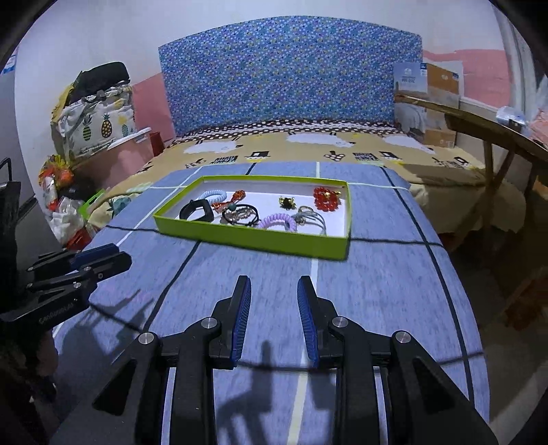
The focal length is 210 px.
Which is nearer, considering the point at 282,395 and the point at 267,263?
the point at 282,395

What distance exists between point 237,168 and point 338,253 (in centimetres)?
36.0

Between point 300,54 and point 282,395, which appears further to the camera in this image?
point 300,54

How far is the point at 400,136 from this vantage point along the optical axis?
102.2 cm

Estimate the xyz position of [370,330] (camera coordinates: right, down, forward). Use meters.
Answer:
(0.086, 0.089, 0.156)

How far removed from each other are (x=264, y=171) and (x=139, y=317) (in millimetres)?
382

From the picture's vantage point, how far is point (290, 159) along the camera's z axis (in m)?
0.734

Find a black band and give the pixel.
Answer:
(197, 211)

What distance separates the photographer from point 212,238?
10.60 inches

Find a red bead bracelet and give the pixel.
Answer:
(325, 200)

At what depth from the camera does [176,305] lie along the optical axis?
7.67 inches

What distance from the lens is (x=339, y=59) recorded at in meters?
1.017

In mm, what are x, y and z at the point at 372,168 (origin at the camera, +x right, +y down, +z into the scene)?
(233, -142, 438)

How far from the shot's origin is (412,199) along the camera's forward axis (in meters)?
0.326

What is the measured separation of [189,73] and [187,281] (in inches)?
62.57

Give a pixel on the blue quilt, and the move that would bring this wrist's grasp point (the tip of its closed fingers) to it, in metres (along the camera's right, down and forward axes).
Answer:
[377,291], offset (0.105, 0.026, 0.060)

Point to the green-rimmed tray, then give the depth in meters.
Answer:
(253, 241), 0.249 meters

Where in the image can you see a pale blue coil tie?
(214, 195)

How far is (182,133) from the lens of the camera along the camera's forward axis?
1.427 m

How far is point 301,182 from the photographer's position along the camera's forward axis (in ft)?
1.148

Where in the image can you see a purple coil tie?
(277, 218)

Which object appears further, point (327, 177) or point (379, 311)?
point (327, 177)

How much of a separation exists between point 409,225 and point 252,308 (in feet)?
0.806
